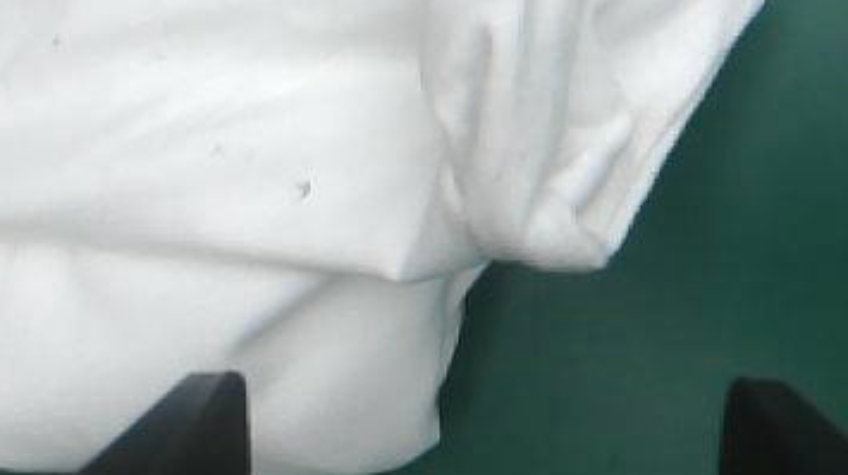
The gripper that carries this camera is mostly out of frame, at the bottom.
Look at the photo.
What advance is still needed to bring the fingertips level with the T-shirt at pixel (521, 63)?
Options: 5.4 centimeters | 2.6 centimeters | 1.2 centimeters | 0.6 centimeters
5.4 centimeters
Left/right offset of the T-shirt at pixel (521, 63) with respect to the end effector? Use cm.
right: 0.6 centimeters
